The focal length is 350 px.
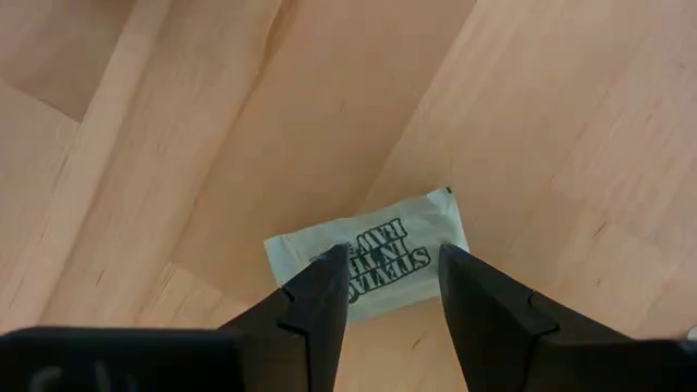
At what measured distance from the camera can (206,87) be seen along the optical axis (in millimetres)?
117

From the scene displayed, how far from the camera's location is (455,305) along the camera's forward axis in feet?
0.292

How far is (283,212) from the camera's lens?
118 millimetres

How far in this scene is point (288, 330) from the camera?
58mm

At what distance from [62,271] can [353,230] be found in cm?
10.6

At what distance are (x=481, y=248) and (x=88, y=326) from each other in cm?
14.0

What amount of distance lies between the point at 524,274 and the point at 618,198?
3.7 centimetres

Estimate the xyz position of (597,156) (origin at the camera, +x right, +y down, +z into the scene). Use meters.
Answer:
(0.077, -0.014, 0.109)

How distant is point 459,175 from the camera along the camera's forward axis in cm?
11.3

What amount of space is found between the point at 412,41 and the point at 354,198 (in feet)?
0.174

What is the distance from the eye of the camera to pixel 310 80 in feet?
0.374

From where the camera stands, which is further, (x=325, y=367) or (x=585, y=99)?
(x=585, y=99)

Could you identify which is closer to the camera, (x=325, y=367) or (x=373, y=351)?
(x=325, y=367)

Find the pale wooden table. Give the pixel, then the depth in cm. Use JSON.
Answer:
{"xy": [545, 131], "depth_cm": 11.0}

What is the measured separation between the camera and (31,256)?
12.5 centimetres

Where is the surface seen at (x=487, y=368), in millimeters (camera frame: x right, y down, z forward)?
(28, 35, 73)

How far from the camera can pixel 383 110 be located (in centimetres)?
11.3

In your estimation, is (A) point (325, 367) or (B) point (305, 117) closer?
(A) point (325, 367)
